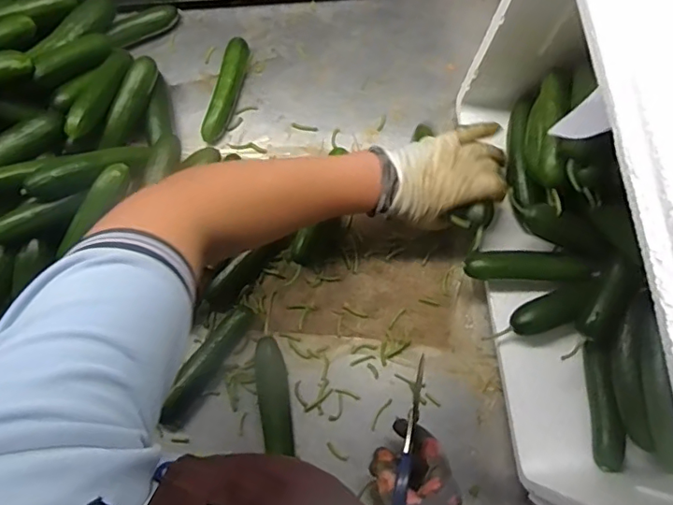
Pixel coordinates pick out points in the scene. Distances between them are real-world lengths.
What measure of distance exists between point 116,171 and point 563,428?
499mm

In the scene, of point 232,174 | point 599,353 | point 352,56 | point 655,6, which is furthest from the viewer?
point 352,56

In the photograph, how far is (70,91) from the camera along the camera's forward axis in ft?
1.873

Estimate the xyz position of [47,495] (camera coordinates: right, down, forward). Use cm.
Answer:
(-10.9, 9.1, 19.9)

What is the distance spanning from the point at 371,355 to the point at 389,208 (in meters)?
0.161

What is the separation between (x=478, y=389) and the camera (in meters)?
0.547

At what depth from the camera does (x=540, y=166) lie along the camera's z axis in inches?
20.13

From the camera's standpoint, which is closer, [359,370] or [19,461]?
[19,461]

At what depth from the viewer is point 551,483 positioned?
495 mm

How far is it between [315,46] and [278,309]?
0.321 meters

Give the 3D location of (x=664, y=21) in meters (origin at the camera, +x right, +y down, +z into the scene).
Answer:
(0.200, -0.141, 0.323)

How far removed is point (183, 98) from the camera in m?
0.631

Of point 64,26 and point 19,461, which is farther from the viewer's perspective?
point 64,26

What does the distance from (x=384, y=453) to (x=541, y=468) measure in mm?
159

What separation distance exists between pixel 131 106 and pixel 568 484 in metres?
0.586

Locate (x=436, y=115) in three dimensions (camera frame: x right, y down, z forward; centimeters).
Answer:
(11.6, -15.9, 61.5)

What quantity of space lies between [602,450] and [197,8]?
2.165ft

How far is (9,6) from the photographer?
59.0 cm

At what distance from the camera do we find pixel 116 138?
578 millimetres

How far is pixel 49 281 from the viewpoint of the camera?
0.296 metres

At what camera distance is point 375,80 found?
0.636m

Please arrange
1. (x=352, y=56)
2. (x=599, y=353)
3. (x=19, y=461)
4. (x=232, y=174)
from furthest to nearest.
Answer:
(x=352, y=56) > (x=599, y=353) > (x=232, y=174) > (x=19, y=461)

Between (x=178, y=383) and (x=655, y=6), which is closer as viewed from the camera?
(x=655, y=6)
